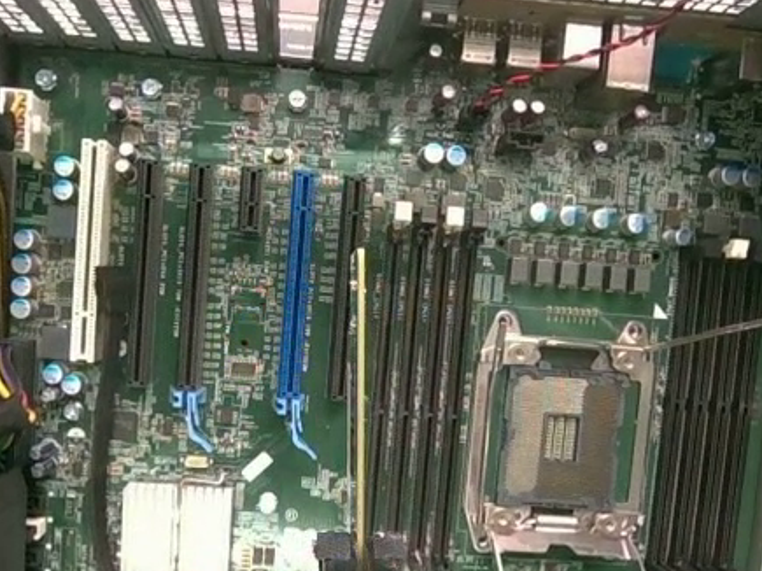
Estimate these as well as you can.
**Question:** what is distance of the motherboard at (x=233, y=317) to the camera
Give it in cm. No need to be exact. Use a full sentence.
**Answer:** The camera sees the motherboard at (x=233, y=317) at a depth of 28 centimeters.

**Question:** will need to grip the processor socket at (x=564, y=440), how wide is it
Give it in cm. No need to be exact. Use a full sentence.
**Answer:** The physical width of the processor socket at (x=564, y=440) comes out to 8 centimeters.

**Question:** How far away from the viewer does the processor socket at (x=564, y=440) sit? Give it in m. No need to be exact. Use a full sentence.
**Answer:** The range from the camera to the processor socket at (x=564, y=440) is 0.29 meters.

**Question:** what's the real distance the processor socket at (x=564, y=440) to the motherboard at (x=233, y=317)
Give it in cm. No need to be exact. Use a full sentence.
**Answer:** The distance of the processor socket at (x=564, y=440) from the motherboard at (x=233, y=317) is about 15 centimeters.

